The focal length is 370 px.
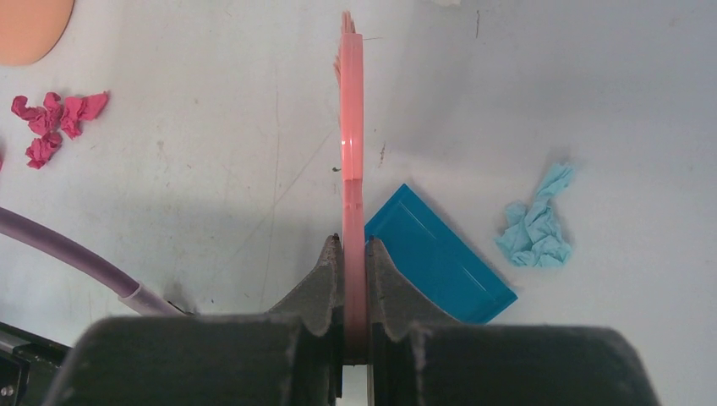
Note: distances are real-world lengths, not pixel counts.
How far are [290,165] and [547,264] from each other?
248 millimetres

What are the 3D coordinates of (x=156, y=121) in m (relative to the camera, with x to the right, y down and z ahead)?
(-0.251, -0.100, 0.444)

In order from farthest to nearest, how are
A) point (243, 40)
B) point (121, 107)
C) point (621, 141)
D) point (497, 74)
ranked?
point (121, 107)
point (243, 40)
point (497, 74)
point (621, 141)

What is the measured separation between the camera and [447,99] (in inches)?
12.59

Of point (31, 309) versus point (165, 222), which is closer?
point (165, 222)

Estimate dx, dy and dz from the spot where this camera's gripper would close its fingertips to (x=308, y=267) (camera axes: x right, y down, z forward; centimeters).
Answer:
(-5.0, 4.5, 20.3)

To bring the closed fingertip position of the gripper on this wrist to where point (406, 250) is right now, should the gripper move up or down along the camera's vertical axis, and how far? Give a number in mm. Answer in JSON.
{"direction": "down", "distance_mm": 24}

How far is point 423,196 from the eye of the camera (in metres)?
0.320

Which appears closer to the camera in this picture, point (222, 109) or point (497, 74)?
point (497, 74)

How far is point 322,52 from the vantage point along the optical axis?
0.370m

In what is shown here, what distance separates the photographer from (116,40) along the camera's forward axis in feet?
1.590

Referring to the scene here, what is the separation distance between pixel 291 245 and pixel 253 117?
0.480 feet

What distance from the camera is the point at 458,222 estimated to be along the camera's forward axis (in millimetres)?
307

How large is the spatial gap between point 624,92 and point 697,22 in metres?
0.065

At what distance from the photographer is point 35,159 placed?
500mm

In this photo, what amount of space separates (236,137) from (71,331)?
0.340m

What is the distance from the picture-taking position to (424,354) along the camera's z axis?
3.3 centimetres

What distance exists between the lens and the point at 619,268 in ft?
0.865

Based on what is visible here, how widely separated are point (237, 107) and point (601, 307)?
15.25 inches

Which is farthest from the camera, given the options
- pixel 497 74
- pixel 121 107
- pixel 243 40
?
pixel 121 107

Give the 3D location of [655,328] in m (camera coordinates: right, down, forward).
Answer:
(0.206, 0.088, 0.253)

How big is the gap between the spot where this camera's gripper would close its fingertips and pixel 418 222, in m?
0.172

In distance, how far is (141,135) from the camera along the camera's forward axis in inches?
17.75

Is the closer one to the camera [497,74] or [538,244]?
[538,244]

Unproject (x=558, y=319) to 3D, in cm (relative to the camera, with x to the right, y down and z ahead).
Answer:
(14.8, 8.7, 27.2)

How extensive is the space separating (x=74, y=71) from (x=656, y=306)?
713 mm

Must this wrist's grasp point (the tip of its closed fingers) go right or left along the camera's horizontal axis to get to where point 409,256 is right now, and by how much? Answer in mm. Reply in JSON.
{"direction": "right", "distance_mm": 43}
